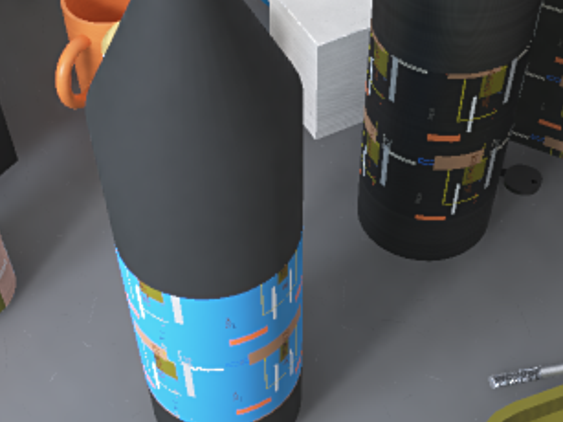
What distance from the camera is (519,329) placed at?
1.972 feet

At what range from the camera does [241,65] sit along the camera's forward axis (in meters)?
0.36

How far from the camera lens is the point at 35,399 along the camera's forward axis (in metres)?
0.57

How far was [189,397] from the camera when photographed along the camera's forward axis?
0.49 meters

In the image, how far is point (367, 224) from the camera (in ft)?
2.12
